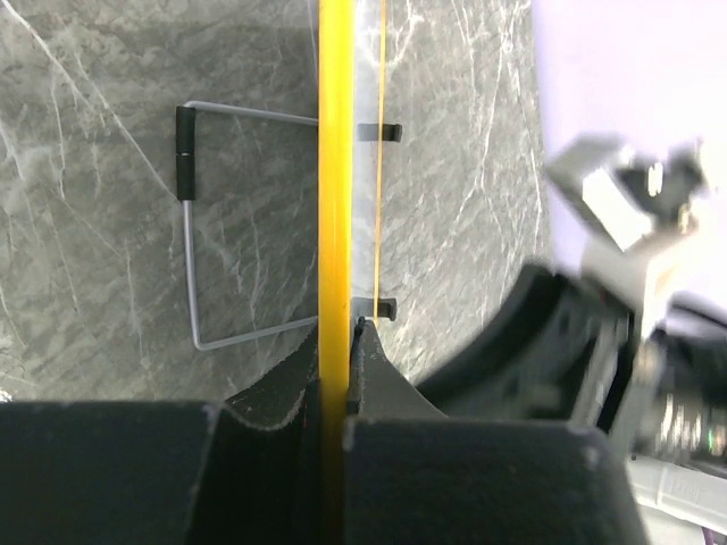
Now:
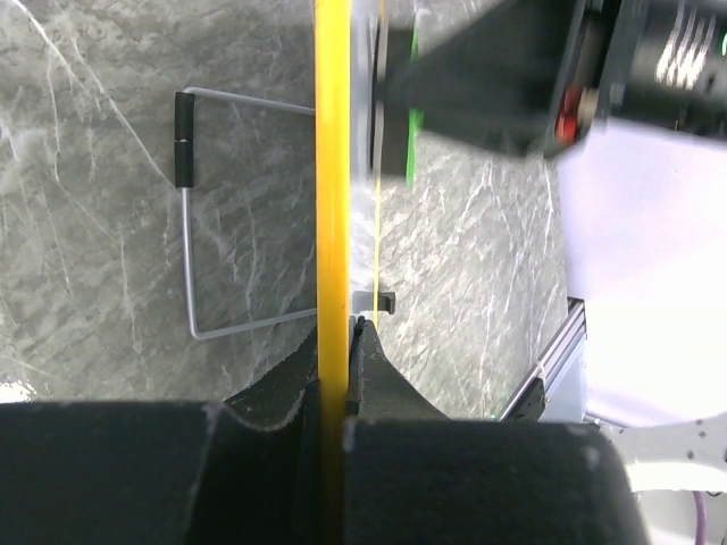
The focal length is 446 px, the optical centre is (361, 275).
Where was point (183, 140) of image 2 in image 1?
[184, 153]
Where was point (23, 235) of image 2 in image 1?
[29, 254]
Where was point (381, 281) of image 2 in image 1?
[380, 285]
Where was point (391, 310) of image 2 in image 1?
[392, 317]
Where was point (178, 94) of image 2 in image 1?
[179, 109]
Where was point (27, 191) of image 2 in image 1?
[33, 210]
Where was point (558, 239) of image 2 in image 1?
[547, 238]
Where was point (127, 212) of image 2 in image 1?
[133, 228]
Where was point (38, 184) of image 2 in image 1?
[44, 202]
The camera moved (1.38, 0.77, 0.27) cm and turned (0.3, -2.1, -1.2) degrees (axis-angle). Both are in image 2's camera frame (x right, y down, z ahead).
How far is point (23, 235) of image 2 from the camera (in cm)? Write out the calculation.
In image 1: (29, 254)
Lens distortion: small
With the camera's turn undone = (29, 254) rotated by (-0.3, 2.1, 1.2) degrees = (54, 250)
Shift in x = 54 − 23 = 31 px
Pixels from centre = 54 − 361 = -307 px
Depth = (focal length × move right − pixels from centre × move ahead) / shift = (446 × 1.38 − (-307) × 0.27) / 31 = (615.48 − (-82.89)) / 31 = 698.37 / 31 = 22.5 cm
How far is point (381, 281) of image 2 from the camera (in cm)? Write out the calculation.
In image 1: (380, 285)
Lens distortion: small
With the camera's turn undone = (380, 285) rotated by (-0.3, 2.1, 1.2) degrees = (396, 288)
Shift in x = 396 − 381 = 15 px
Pixels from centre = 396 − 361 = 35 px
Depth = (focal length × move right − pixels from centre × move ahead) / shift = (446 × 1.38 − 35 × 0.27) / 15 = (615.48 − 9.45) / 15 = 606.03 / 15 = 40.4 cm
